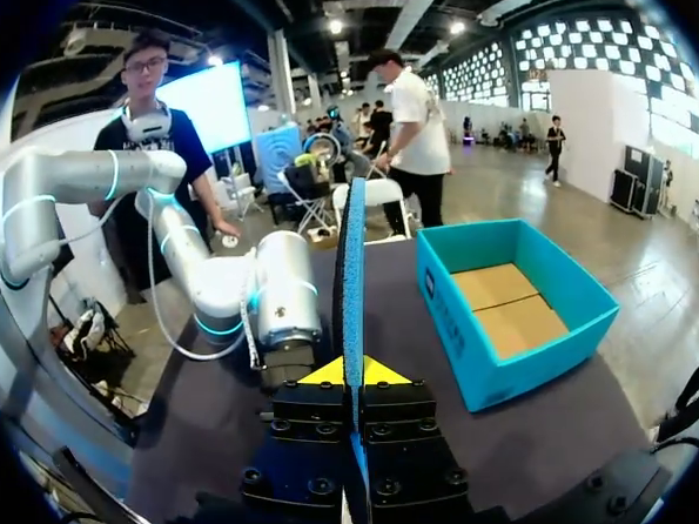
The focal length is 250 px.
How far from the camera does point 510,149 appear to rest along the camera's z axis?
17.603 feet

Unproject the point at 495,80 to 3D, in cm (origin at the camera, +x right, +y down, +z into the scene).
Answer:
(396.0, -505.9, 454.3)

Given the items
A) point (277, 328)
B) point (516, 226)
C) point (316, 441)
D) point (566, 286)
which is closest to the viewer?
point (316, 441)

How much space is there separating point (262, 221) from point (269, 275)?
11.299 ft

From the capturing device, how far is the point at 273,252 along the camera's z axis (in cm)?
38.7

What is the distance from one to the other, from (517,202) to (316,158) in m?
2.900

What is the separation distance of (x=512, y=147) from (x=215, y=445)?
25.378 ft

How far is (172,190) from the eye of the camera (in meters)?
0.480

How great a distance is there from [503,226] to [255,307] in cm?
58.5

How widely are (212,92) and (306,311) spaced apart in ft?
5.633

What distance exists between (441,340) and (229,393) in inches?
16.67

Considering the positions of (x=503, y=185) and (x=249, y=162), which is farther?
(x=249, y=162)

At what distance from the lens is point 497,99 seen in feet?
15.916

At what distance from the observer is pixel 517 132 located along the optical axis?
491.4 cm

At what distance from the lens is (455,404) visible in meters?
0.319

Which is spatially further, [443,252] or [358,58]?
[358,58]

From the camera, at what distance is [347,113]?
5.963m

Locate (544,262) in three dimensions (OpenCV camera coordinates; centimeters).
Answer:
(44.9, -0.1, 44.1)

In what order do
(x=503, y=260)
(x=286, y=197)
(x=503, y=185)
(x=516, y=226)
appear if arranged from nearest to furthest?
1. (x=516, y=226)
2. (x=503, y=260)
3. (x=286, y=197)
4. (x=503, y=185)

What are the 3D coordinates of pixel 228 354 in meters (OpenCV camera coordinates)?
(-0.271, 0.204, 0.477)

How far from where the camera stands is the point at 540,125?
4.268 metres

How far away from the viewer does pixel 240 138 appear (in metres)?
1.460

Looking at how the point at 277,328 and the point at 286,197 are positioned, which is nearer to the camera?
the point at 277,328
